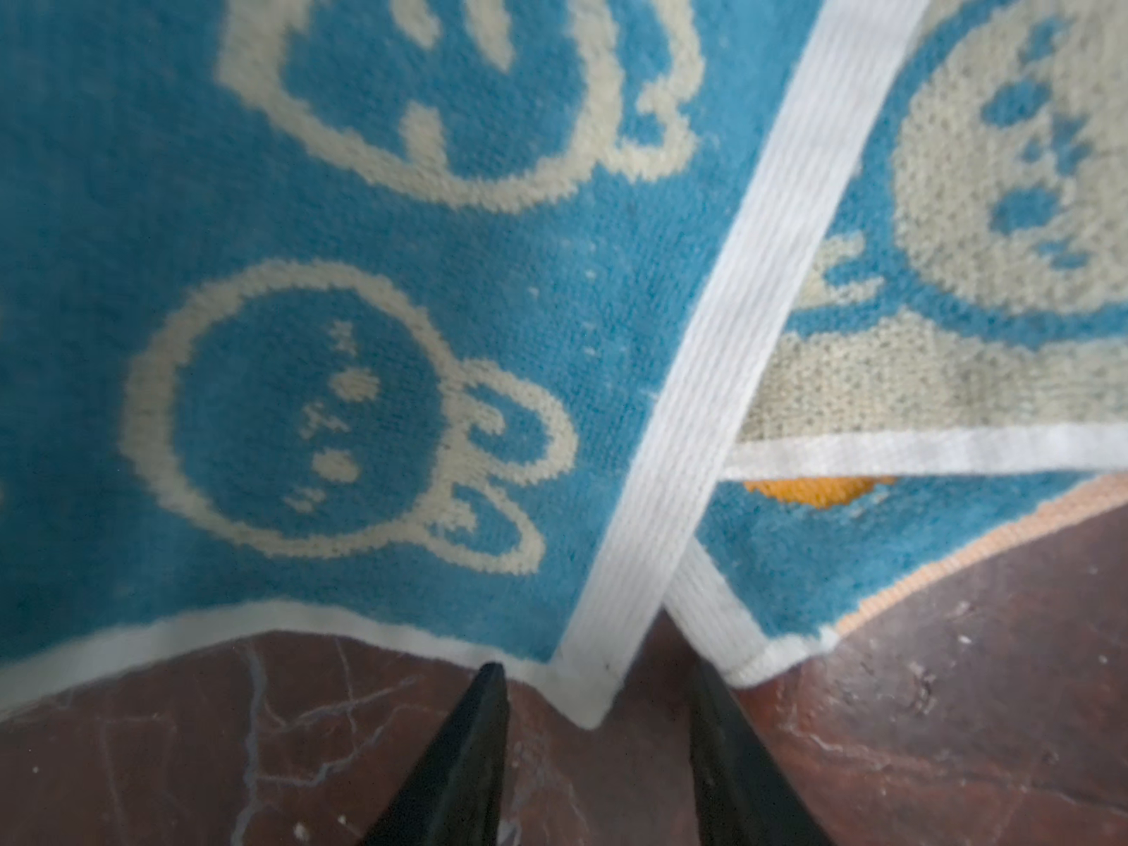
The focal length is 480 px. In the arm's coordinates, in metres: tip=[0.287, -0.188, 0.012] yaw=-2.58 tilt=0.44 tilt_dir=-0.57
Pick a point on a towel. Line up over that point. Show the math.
Towel: at (364, 277)
Going straight down, the gripper lands at: (598, 686)
Error right in the image ~ -0.036 m
Error up in the image ~ 0.074 m
Image right, in the arm's axes = (cos(yaw), sin(yaw)) = (cos(-2.58), sin(-2.58)) = (-0.846, -0.533)
Image up, in the arm's axes = (-sin(yaw), cos(yaw)) = (0.533, -0.846)
Move = error right * image right + error up * image up = -0.036 * (-0.846, -0.533) + 0.074 * (0.533, -0.846) = (0.070, -0.043) m
Target = tip + move = (0.287, -0.188) + (0.070, -0.043) = (0.357, -0.231) m
Length of the move = sqrt(0.070**2 + (-0.043)**2) = 0.082 m
Lined up already (within 0.02 m)? 0.082 >= 0.02, so no
